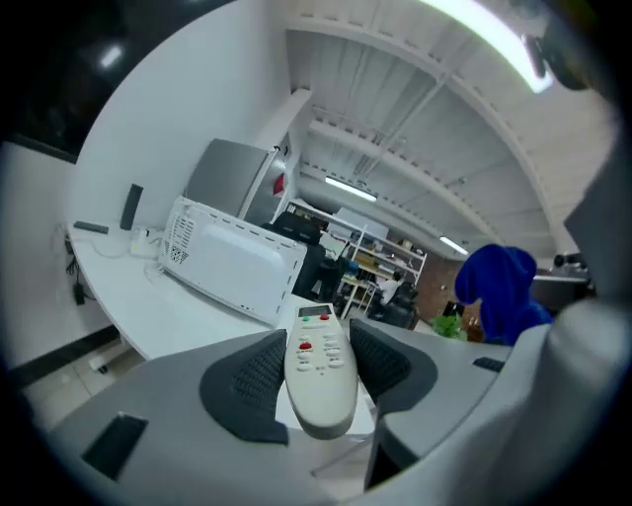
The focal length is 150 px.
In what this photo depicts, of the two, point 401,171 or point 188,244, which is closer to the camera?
point 188,244

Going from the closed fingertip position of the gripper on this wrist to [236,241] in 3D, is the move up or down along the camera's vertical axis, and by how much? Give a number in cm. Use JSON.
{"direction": "up", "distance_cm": 7.6}

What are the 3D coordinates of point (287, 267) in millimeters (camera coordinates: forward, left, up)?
(382, 78, -44)

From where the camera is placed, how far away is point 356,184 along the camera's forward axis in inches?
139.60

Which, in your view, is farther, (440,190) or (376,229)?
(376,229)

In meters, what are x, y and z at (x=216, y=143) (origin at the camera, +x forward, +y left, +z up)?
(0.813, 0.726, 0.768)

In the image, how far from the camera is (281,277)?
1.240 ft

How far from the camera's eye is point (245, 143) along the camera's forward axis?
119.2 cm

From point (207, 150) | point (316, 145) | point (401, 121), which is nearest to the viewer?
point (207, 150)

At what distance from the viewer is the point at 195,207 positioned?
357 mm

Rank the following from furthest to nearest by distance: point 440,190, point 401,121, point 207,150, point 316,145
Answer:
1. point 316,145
2. point 440,190
3. point 401,121
4. point 207,150

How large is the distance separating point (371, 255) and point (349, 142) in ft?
8.79

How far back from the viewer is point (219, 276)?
36.2cm

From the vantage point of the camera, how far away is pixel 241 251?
1.162 ft

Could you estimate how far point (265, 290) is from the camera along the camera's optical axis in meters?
0.37

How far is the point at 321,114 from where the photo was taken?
5.893 feet

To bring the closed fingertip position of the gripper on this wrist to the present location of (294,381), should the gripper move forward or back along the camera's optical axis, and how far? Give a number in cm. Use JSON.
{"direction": "back", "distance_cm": 4.4}

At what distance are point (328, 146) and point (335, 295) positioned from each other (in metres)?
2.70

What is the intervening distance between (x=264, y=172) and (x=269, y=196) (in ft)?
0.72

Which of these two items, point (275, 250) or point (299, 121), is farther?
point (299, 121)

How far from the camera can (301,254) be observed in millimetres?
386

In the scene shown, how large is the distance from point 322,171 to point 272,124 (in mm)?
2399

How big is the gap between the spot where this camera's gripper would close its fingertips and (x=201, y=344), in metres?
0.31

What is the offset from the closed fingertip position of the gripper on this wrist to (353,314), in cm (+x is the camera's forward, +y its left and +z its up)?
(285.9, -74.0, -131.7)

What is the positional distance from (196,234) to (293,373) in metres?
0.45

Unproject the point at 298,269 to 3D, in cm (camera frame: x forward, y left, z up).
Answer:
(38.7, 5.0, -5.0)

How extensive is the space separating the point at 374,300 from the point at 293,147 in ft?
10.74
